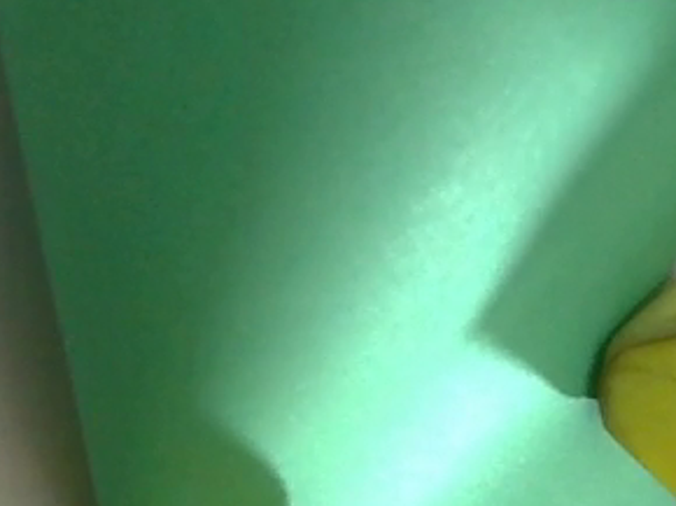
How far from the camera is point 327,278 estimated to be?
0.09m

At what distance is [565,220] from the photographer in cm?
12.7

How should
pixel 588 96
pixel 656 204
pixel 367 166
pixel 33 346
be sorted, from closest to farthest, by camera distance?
pixel 33 346, pixel 367 166, pixel 588 96, pixel 656 204

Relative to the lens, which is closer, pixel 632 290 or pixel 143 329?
pixel 143 329

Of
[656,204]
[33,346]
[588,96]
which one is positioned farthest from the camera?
[656,204]

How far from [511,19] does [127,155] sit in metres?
0.06

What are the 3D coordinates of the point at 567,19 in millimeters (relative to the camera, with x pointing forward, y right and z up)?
(119, 30, 30)

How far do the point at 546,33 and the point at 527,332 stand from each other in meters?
0.04

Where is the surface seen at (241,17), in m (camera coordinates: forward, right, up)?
(0.080, -0.009, 0.021)

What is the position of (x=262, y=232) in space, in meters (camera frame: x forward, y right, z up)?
(0.087, -0.007, 0.002)

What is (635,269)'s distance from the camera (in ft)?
0.47

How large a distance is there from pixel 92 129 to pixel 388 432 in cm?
5.2

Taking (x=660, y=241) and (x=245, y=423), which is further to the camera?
(x=660, y=241)

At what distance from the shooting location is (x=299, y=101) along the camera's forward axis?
3.44 inches

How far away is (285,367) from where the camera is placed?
92mm

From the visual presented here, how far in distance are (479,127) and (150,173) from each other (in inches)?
1.83

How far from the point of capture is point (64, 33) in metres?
0.07

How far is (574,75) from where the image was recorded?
0.403 ft

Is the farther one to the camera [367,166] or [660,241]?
[660,241]

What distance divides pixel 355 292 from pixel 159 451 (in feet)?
0.09

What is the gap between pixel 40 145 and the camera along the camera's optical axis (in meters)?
0.07

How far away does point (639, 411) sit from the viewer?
0.431 ft
